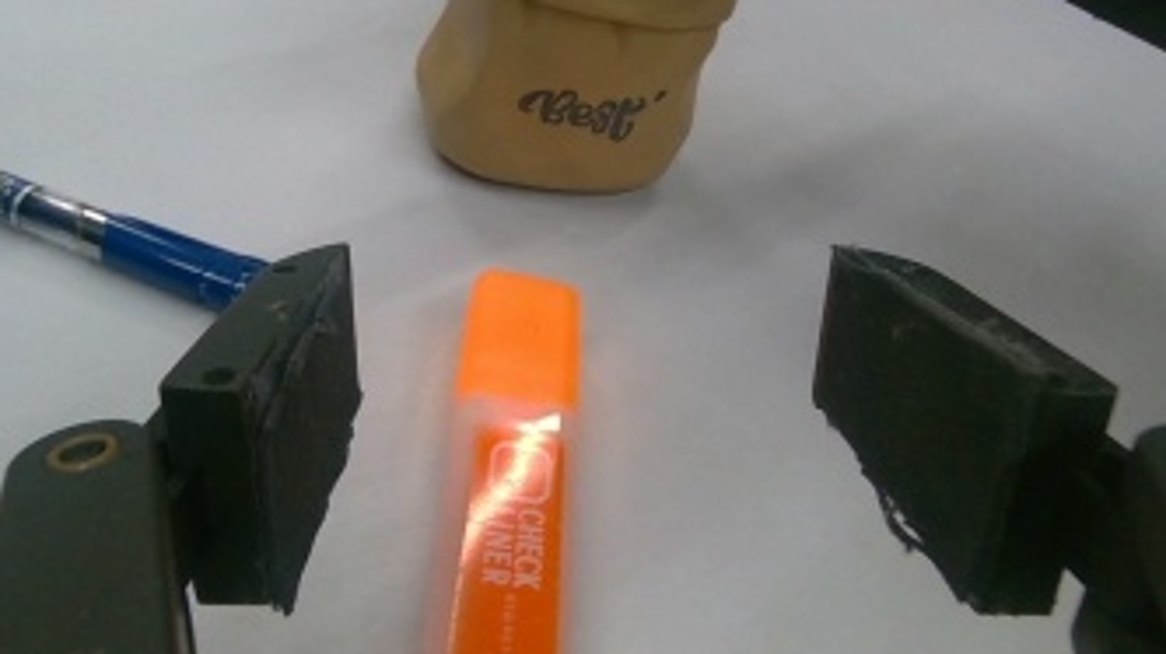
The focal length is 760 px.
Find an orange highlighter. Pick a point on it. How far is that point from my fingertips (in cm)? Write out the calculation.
Where the fingertips would meet: at (579, 300), depth ≈ 11.2 cm
Orange highlighter: at (498, 634), depth ≈ 12.7 cm
Forward = object depth − fingertip depth = 12.7 − 11.2 = 1.5 cm
Right of the fingertips ≈ -1.2 cm
Down from the fingertips ≈ 5.6 cm
Straight-line distance = √(forward² + right² + down²) = √(1.5² + (-1.2)² + 5.6²) = 5.9 cm
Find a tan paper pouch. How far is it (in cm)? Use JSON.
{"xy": [575, 33], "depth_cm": 18.9}
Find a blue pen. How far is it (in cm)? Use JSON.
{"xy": [141, 250], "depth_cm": 17.6}
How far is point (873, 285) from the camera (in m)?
0.090
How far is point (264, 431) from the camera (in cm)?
7.0
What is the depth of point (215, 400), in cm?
6.7
